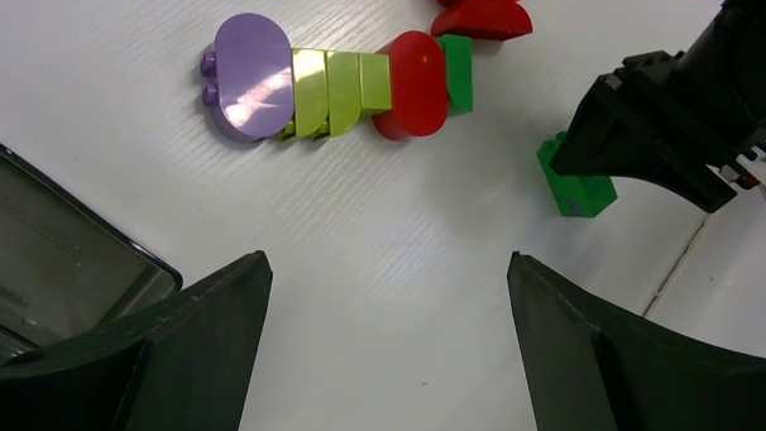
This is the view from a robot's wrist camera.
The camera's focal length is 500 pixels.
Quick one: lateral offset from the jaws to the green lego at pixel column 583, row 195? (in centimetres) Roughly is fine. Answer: right: 14 centimetres
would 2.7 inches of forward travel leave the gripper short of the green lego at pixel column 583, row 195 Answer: yes
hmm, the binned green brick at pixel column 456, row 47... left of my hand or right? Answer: right
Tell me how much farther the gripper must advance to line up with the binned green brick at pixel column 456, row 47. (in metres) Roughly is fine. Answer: approximately 0.19 metres
